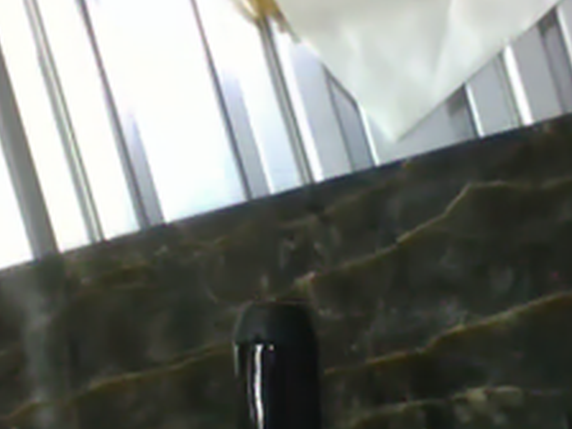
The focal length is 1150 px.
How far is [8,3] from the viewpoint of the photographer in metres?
0.427

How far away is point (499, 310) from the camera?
410 mm

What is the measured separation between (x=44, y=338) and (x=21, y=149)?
0.069 meters

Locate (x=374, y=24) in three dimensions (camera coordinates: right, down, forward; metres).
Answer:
(0.032, -0.068, 0.420)

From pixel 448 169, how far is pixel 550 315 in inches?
2.51

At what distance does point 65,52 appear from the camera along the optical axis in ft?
1.394

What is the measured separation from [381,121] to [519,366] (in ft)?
0.332

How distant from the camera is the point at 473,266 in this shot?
41.2cm

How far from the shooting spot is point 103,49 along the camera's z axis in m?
0.425

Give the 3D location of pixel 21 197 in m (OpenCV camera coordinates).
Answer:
(-0.095, -0.006, 0.419)

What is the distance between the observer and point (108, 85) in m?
0.423

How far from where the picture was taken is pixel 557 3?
42.3 centimetres

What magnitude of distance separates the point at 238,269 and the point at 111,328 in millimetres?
50

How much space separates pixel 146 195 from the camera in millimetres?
419

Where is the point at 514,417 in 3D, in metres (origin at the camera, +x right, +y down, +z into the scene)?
(0.081, 0.072, 0.406)

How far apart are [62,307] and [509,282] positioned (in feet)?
0.525

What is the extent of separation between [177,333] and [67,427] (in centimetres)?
5.1

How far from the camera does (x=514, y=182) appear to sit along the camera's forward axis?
415 mm
